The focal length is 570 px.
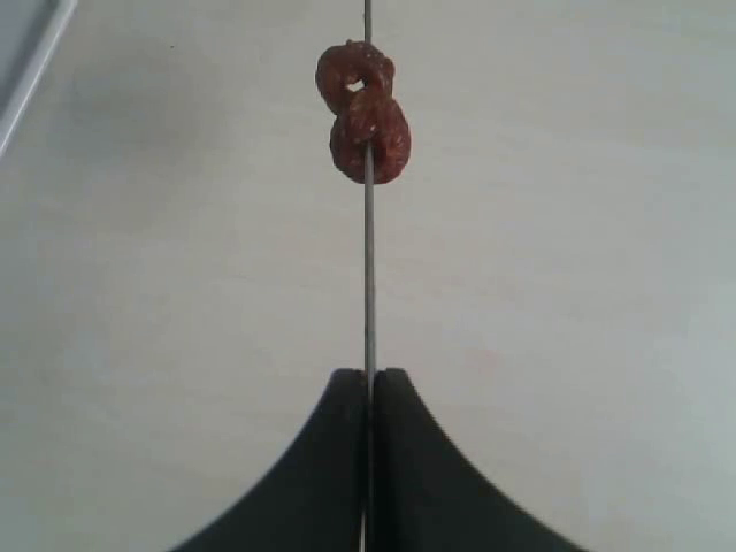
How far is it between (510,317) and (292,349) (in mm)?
97

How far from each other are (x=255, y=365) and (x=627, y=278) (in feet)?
0.557

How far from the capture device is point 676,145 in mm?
265

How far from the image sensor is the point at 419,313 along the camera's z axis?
0.828 ft

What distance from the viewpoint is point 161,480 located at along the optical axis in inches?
9.50

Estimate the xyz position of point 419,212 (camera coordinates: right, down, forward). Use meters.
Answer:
(0.024, -0.019, 0.258)

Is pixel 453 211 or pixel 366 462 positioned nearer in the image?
pixel 366 462

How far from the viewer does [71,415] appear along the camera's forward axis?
244 millimetres

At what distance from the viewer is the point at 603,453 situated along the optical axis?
0.247 m

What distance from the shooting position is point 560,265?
25.7cm

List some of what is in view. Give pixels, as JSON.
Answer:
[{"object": "metal skewer", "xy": [370, 277]}]

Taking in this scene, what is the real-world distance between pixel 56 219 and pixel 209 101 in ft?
0.280

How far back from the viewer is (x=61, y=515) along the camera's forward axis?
0.783ft

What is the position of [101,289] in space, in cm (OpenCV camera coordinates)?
(-11.6, 1.5, 25.0)

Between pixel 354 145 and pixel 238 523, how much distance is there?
3.59 inches

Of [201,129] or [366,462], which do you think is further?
[201,129]

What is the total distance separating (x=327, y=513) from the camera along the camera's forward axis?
0.068 metres

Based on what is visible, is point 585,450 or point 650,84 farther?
point 650,84
